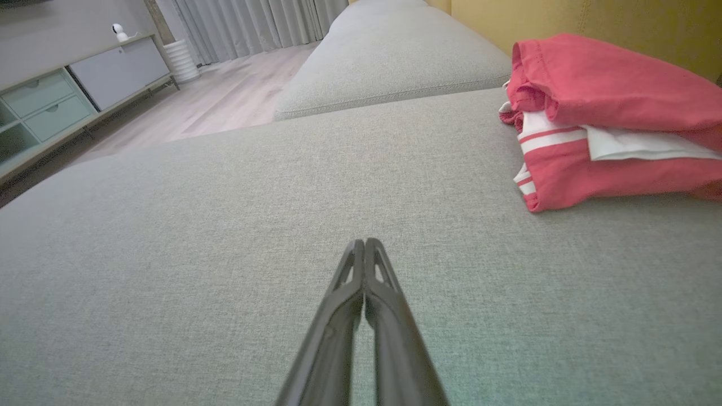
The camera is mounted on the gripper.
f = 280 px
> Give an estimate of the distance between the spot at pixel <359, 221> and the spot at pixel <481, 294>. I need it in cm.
I get 10.0 cm.
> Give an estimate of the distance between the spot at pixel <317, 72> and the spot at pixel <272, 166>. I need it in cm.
I get 47.7 cm.
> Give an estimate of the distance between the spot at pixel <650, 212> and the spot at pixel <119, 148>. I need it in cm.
I get 232.3 cm.
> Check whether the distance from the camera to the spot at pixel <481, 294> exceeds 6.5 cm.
yep
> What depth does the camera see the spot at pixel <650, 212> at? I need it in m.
Approximately 0.180 m.
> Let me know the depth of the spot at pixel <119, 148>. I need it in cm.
I'd estimate 168.2 cm.
